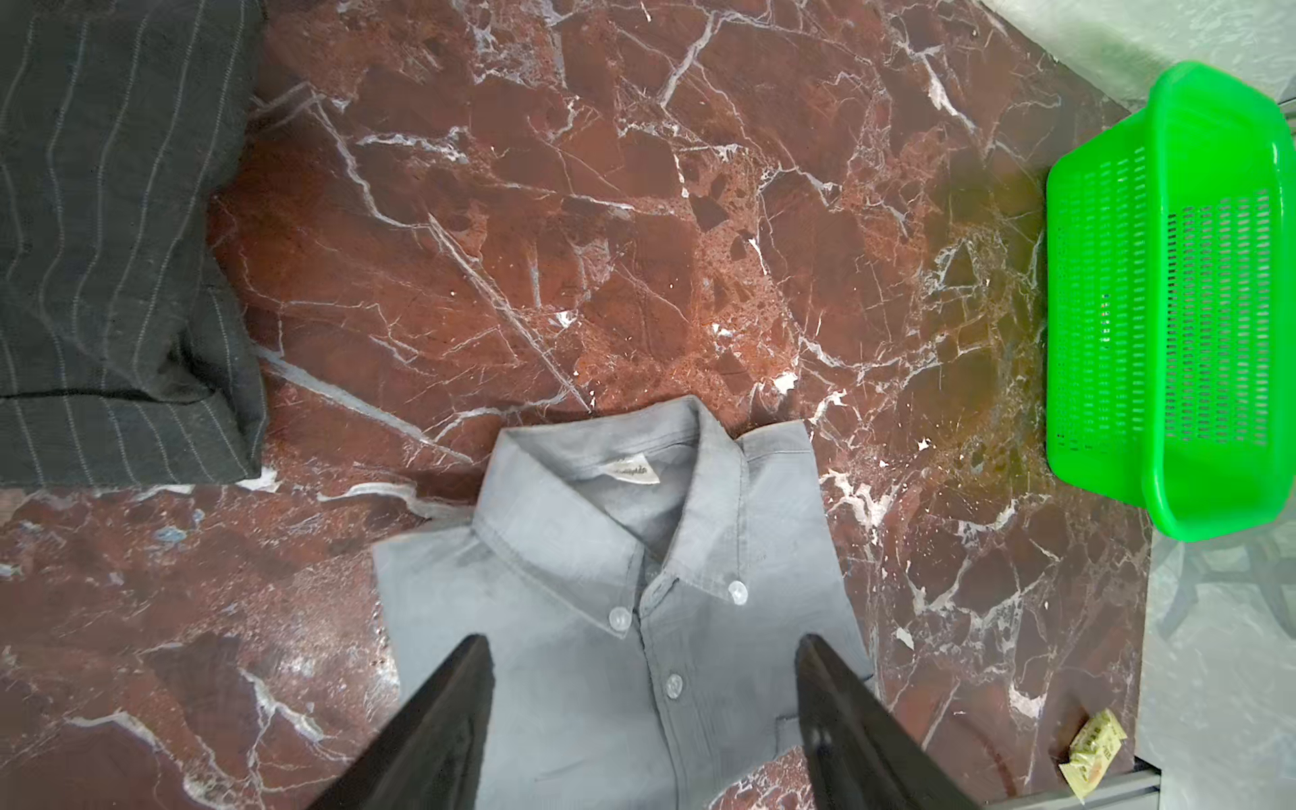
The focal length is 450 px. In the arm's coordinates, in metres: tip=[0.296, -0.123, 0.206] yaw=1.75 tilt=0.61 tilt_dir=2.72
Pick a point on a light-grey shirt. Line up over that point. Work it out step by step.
Light-grey shirt: pixel (641, 597)
Going straight down, the gripper lands at: (531, 515)
Offset right in the picture: about 0.060 m
Offset up in the picture: about -0.047 m
Picture right, in the arm's axes = (cos(yaw), sin(yaw)) = (cos(1.75), sin(1.75)) = (-0.178, 0.984)
Picture up, in the arm's axes = (-sin(yaw), cos(yaw)) = (-0.984, -0.178)
Move = offset right * picture right + offset up * picture up = 0.060 * (-0.178, 0.984) + (-0.047) * (-0.984, -0.178) = (0.036, 0.067) m
Target = tip + move = (0.296, -0.123) + (0.036, 0.067) = (0.332, -0.056) m
Distance to move = sqrt(0.036^2 + 0.067^2) = 0.076 m
Already lined up (within 0.02 m)? 0.076 >= 0.02, so no
